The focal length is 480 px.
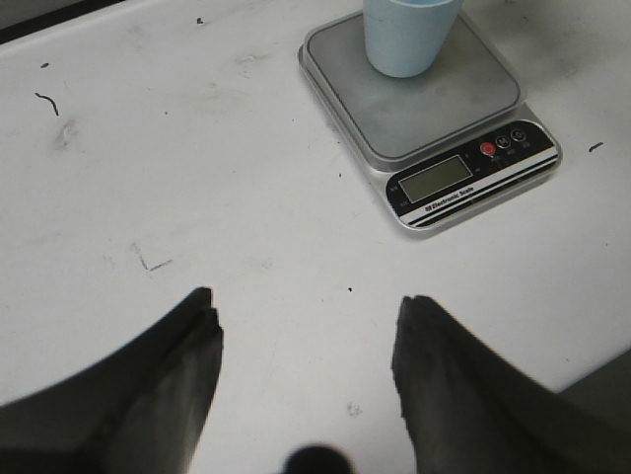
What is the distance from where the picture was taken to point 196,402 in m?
0.104

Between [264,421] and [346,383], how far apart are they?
5.9cm

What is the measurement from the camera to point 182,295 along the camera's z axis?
1.165ft

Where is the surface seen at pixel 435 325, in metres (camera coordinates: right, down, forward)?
(0.025, 0.023, 0.101)

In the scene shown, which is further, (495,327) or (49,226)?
(49,226)

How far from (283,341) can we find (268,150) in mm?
159

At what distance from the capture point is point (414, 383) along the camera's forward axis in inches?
4.28

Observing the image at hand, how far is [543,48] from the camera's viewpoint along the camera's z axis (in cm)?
45.2

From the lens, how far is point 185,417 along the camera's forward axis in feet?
0.320

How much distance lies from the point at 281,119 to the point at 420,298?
1.073 ft

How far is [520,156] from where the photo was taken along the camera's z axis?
0.378 metres

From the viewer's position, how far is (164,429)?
0.281ft

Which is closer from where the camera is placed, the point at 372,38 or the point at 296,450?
the point at 296,450

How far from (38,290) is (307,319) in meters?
0.198

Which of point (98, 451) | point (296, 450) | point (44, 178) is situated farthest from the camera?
point (44, 178)

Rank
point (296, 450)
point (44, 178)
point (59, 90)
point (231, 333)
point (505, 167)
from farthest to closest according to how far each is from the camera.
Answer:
point (59, 90) → point (44, 178) → point (505, 167) → point (231, 333) → point (296, 450)

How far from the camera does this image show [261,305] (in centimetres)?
35.1

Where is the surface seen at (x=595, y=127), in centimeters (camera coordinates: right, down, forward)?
(23.6, -7.4, 41.4)

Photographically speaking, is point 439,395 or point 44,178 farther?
point 44,178

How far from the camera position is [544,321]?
1.127 feet

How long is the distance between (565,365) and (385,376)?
12.2 cm

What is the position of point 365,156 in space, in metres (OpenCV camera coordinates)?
(0.038, -0.045, 0.375)
